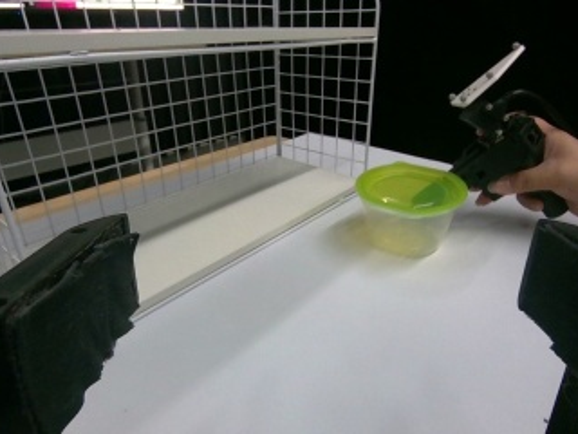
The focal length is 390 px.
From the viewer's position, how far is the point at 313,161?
0.62 metres

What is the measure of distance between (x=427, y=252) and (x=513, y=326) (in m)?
0.10

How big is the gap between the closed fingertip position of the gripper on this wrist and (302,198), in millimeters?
363

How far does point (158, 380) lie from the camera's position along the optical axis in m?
0.25

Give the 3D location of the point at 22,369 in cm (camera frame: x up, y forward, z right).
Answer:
(-2.2, 5.6, -3.8)

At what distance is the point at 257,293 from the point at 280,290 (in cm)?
2.1

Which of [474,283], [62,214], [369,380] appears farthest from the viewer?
[62,214]

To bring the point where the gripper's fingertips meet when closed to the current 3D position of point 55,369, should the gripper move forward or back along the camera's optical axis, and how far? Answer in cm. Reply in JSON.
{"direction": "back", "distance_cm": 5.1}

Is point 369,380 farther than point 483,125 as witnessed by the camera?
No

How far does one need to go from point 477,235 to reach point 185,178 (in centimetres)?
38.3

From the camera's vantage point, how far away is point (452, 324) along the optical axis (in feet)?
0.98

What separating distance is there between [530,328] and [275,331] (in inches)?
7.60

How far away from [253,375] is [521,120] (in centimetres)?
33.7

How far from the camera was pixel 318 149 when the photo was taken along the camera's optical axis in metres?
0.67

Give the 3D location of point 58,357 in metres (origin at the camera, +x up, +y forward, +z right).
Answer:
(-0.023, 0.063, -0.037)

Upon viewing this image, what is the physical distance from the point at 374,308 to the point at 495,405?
0.11 meters

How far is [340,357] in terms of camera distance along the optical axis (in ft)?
0.89

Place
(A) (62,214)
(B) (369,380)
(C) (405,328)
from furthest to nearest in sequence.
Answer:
(A) (62,214) → (C) (405,328) → (B) (369,380)

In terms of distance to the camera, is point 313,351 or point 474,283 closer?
point 313,351

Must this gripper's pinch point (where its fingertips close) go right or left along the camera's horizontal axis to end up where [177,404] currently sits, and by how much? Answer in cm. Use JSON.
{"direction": "left", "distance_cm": 7.8}

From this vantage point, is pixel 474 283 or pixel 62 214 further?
pixel 62 214

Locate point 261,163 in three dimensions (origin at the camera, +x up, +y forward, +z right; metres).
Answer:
(0.079, 0.586, -0.042)

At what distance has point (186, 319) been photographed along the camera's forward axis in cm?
30.5

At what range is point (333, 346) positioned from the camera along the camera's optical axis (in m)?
0.28

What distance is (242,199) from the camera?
468 millimetres

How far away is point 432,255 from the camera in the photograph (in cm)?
38.6

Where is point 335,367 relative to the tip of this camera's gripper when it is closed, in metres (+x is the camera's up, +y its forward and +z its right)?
(-0.094, 0.149, 0.021)
